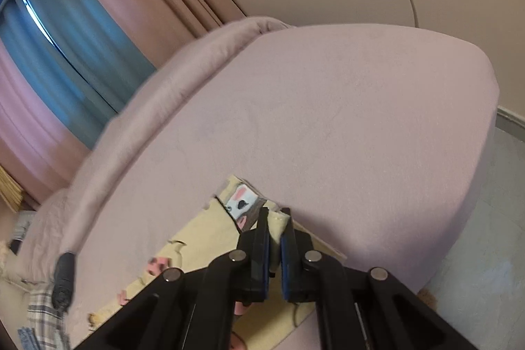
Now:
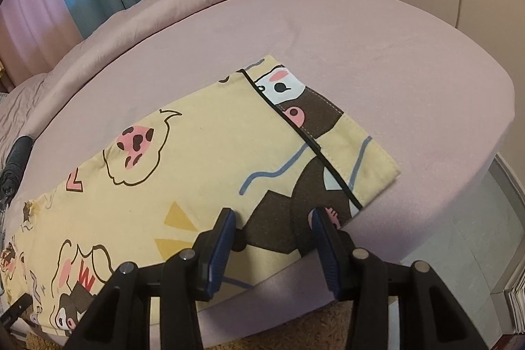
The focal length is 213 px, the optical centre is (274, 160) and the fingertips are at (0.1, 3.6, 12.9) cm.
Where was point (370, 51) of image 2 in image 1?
[320, 129]
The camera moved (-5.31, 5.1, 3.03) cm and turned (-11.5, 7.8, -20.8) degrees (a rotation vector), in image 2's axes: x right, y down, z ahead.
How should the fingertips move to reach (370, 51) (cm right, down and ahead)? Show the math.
Match in image 1: (320, 129)
Lens distortion: too large to triangulate
Estimated depth ≈ 18.1 cm
Right of the camera ≈ 9.8 cm
Down from the camera ≈ -11.1 cm
Offset = (right, down, depth) − fingertips = (9.8, -11.1, 18.1) − (0.1, 3.6, 12.9) = (9.7, -14.7, 5.2) cm
Would the fingertips close on that exact spot? no
